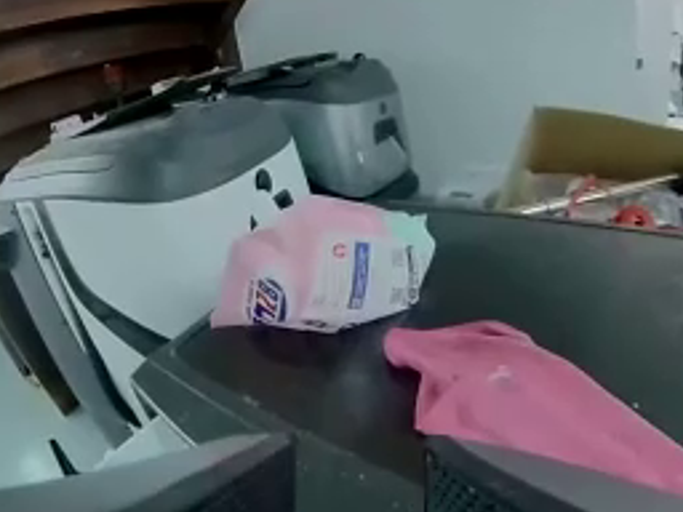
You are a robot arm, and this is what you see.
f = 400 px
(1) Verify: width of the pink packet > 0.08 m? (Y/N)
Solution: Y.
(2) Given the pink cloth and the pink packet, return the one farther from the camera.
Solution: The pink packet.
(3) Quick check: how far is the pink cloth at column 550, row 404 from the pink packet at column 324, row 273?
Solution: 0.223 m.
